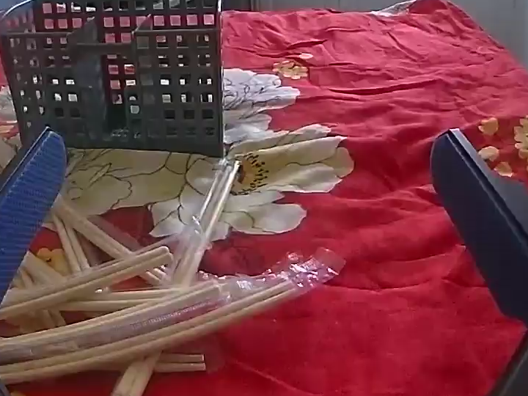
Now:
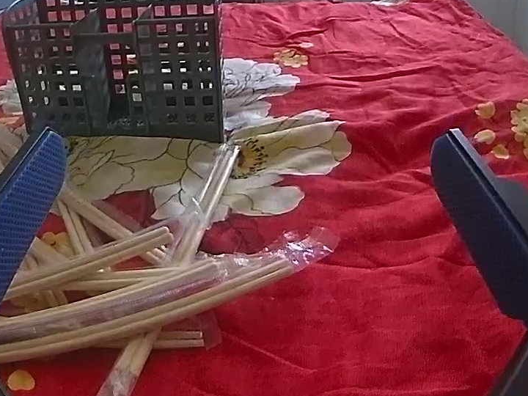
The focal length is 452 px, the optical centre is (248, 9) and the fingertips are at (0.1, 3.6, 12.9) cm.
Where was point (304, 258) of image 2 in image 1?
[308, 281]
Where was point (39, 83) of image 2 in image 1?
[35, 92]
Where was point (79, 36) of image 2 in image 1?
[76, 45]
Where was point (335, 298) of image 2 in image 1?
[340, 321]
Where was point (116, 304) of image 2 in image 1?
[116, 327]
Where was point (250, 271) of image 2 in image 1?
[253, 294]
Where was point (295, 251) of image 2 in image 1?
[299, 273]
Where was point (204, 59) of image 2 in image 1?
[204, 71]
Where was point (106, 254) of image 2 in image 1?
[104, 273]
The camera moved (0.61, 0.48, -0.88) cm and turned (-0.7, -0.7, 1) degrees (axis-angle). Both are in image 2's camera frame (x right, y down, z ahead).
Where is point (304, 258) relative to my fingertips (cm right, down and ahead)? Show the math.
In image 1: (308, 281)
Lens distortion: too large to triangulate
Estimated depth: about 19.6 cm
Right of the camera: about 2.7 cm
Down from the camera: about 12.2 cm
From the fingertips = (right, down, depth) - fingertips = (2.7, 12.2, 19.6) - (0.1, 3.6, 12.9) = (2.6, 8.6, 6.7) cm
Would closing now pinch that exact spot? no
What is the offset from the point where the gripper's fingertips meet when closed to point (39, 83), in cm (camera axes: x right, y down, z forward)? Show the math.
In image 1: (35, 92)
Lens distortion: too large to triangulate
Estimated depth: about 33.3 cm
Right of the camera: about -16.8 cm
Down from the camera: about 5.9 cm
From the fingertips = (right, down, depth) - fingertips = (-16.8, 5.9, 33.3) - (0.1, 3.6, 12.9) = (-16.9, 2.3, 20.4) cm
Would closing now pinch that exact spot? no
